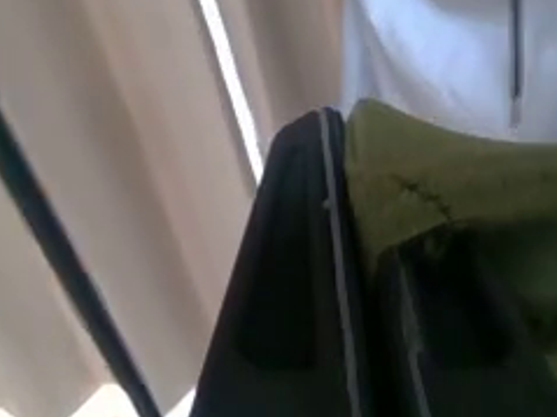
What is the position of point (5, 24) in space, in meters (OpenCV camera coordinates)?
(-0.227, -0.154, 0.625)

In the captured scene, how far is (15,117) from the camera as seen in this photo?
673 millimetres

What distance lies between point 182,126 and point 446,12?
30.2 centimetres

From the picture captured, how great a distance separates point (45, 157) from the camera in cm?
71.1

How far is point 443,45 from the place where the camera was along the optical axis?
1.664ft

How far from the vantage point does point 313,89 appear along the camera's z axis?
709 millimetres

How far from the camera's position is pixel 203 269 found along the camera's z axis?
851 mm

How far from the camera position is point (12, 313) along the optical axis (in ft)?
2.81

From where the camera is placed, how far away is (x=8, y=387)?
0.96 m

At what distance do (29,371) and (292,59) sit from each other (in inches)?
20.91

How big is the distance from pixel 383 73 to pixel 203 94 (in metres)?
0.17

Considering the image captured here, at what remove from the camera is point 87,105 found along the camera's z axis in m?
0.69

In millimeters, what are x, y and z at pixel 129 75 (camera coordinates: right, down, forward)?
(-133, -120, 674)

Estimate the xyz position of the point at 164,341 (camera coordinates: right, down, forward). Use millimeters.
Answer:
(-135, 157, 911)

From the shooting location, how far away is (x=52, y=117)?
2.258 ft
